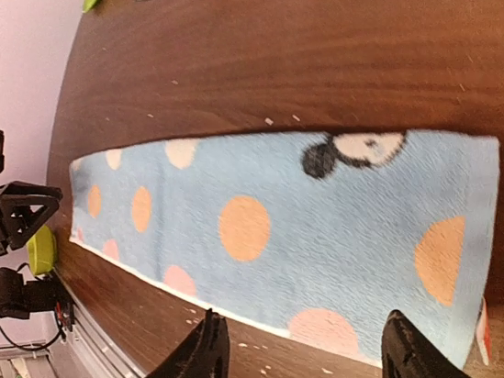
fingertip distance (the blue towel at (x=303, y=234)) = 82 mm
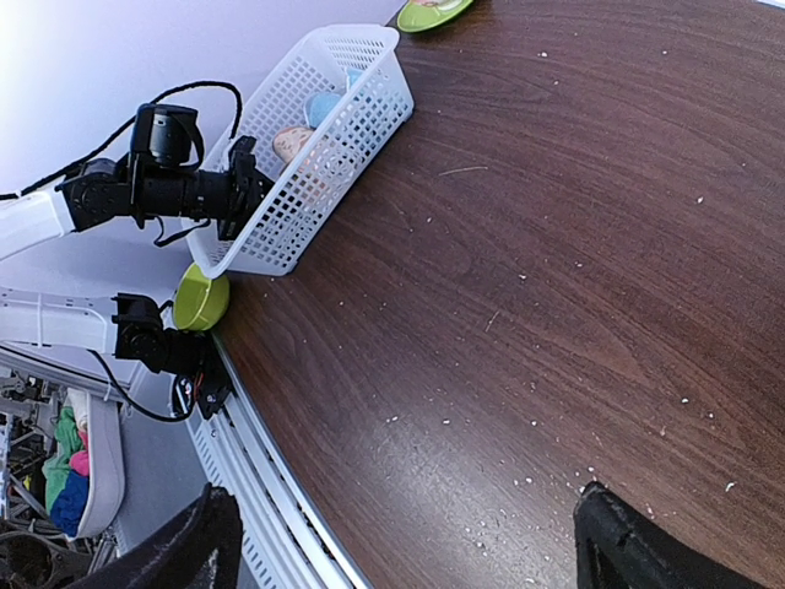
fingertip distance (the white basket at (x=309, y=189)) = 401 mm
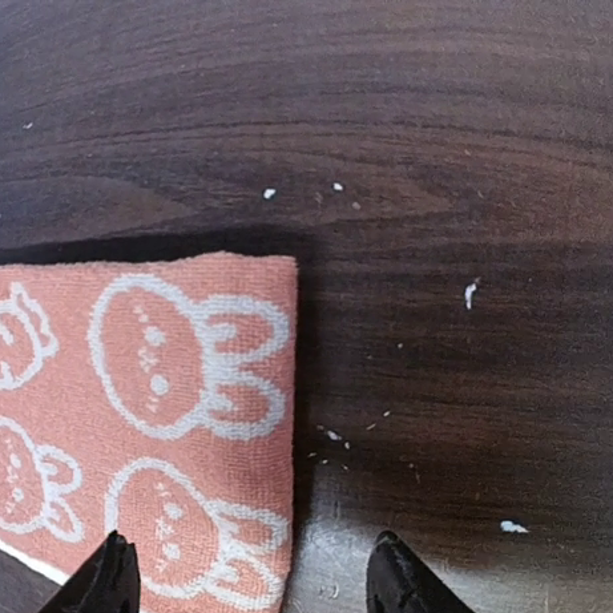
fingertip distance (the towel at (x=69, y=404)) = 88 mm
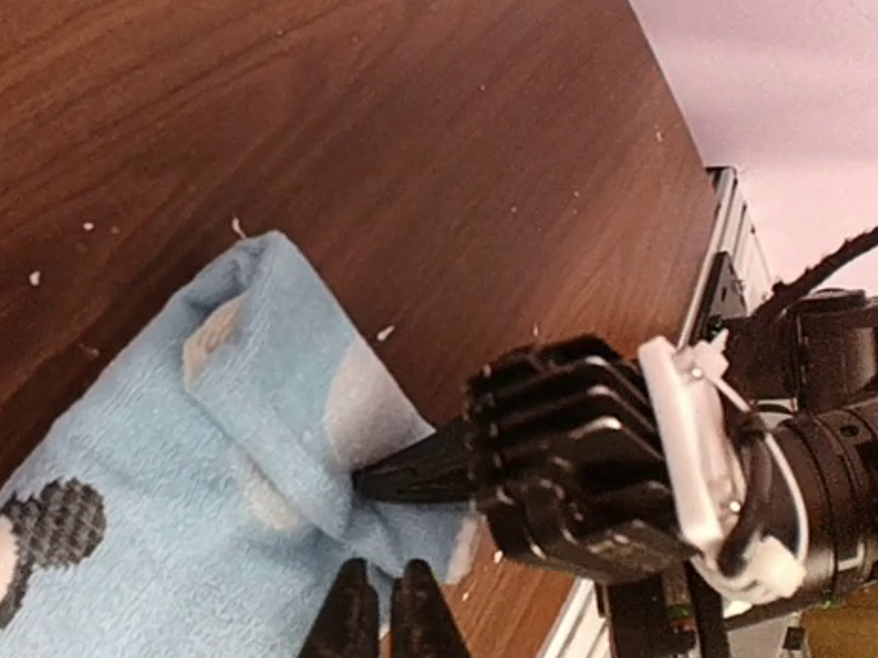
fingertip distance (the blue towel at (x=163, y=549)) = 81 mm
